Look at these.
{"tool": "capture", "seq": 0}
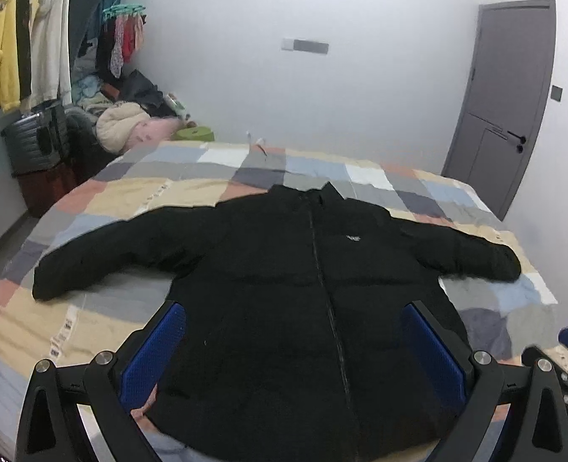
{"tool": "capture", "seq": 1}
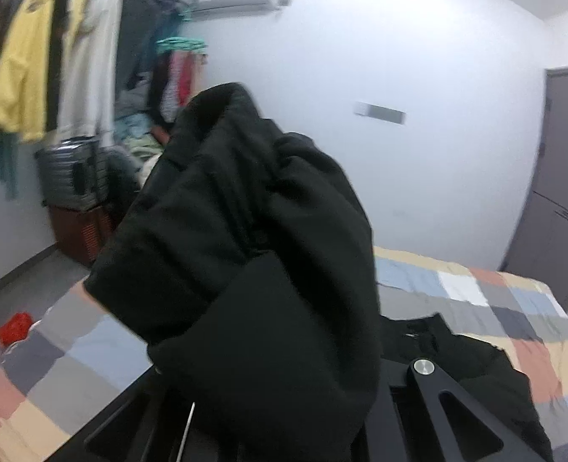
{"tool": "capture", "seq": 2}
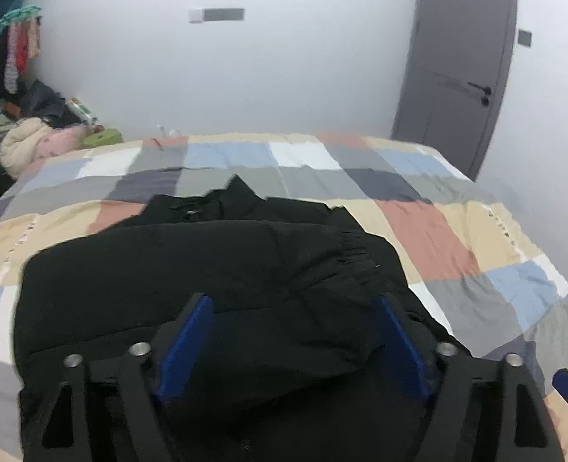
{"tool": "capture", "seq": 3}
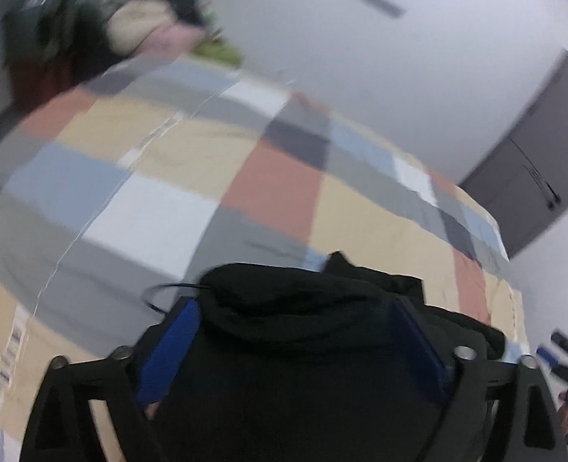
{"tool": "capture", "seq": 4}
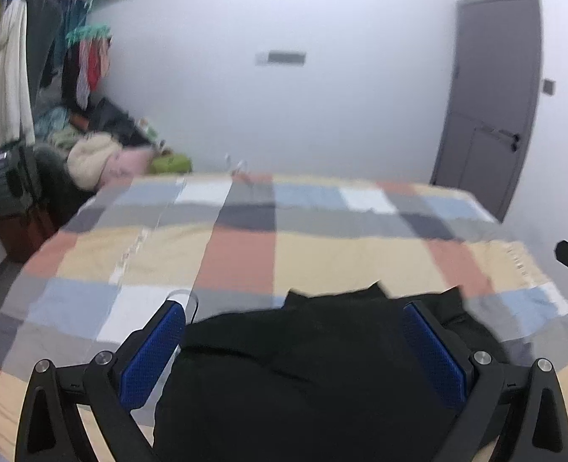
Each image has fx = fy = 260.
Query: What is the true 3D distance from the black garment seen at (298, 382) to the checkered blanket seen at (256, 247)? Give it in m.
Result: 0.465 meters
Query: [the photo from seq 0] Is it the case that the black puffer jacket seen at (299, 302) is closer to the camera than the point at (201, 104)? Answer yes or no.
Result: yes
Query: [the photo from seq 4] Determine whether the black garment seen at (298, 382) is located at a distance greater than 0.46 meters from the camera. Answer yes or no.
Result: no
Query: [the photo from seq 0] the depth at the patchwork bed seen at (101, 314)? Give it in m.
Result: 0.407 meters
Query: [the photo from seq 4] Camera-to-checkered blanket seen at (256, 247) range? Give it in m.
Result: 0.689 meters
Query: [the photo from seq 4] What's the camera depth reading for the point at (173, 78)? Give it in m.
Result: 1.519 meters
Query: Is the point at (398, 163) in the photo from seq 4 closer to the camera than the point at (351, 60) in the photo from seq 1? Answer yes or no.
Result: no
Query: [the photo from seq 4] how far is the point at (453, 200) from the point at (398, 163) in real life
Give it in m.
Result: 1.105 meters
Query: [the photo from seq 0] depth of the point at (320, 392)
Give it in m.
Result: 0.307 meters
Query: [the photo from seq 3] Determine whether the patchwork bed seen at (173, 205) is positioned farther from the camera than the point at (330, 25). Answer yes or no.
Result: no
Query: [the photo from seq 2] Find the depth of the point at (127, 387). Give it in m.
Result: 0.053 meters
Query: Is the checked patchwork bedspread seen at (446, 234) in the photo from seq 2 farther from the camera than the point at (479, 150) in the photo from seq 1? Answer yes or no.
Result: no
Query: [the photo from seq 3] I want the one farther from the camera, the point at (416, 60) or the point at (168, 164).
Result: the point at (416, 60)
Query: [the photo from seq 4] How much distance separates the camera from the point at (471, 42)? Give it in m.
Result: 1.153 meters
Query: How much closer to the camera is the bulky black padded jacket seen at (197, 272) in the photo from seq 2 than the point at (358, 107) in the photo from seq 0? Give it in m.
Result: 1.603 meters
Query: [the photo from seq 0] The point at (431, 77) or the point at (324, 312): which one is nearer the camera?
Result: the point at (324, 312)
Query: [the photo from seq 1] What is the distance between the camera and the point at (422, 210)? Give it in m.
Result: 1.711 meters
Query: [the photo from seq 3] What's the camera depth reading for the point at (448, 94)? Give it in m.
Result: 1.373 meters
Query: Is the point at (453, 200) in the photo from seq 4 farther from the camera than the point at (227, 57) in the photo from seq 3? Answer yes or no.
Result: no
